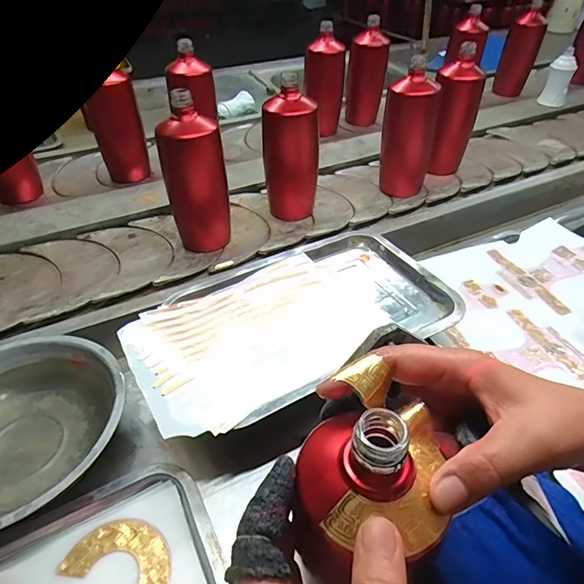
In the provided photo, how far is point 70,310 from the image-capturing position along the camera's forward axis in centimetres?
51.9

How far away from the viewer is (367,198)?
733mm

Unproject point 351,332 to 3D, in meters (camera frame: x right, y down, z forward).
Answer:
(0.065, 0.044, 0.468)

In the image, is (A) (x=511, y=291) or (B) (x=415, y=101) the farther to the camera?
(B) (x=415, y=101)

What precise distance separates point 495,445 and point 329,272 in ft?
1.189

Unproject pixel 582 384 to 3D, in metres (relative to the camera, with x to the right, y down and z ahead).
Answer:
(0.312, 0.099, 0.458)

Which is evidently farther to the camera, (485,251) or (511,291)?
(485,251)

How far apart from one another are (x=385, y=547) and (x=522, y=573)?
0.601ft

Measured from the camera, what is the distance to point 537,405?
214 mm

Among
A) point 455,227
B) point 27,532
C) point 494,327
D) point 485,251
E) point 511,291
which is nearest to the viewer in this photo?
point 27,532

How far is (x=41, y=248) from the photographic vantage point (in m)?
0.626

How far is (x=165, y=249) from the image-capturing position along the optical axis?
2.059 ft

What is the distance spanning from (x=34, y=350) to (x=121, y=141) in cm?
43.6

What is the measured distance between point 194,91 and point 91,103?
0.576ft

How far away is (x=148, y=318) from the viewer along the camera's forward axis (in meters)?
0.463

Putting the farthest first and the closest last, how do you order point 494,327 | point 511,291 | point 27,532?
point 511,291 > point 494,327 > point 27,532

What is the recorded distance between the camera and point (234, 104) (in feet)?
3.506

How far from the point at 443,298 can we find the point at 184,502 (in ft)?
1.101

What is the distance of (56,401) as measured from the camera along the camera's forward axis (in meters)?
0.446

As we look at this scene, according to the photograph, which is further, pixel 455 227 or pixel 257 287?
pixel 455 227

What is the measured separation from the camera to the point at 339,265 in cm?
56.0

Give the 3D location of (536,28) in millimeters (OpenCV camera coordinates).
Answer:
(615, -663, 1073)

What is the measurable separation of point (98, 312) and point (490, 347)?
0.467m
